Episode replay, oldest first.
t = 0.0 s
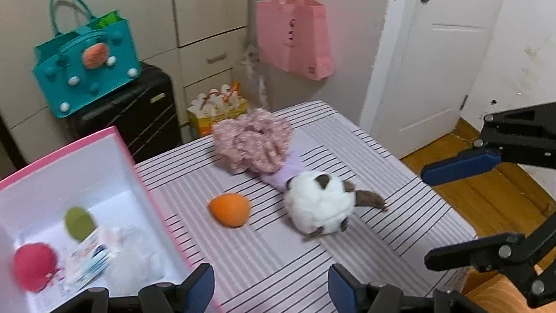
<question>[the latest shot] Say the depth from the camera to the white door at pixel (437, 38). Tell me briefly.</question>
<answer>The depth is 0.913 meters.</answer>
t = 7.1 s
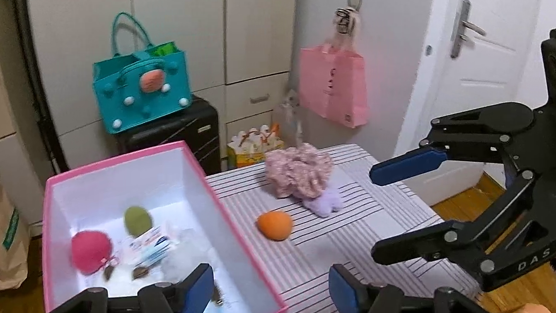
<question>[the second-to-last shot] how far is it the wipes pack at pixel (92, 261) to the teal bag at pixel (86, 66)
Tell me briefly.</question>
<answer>Around 0.641 meters.</answer>
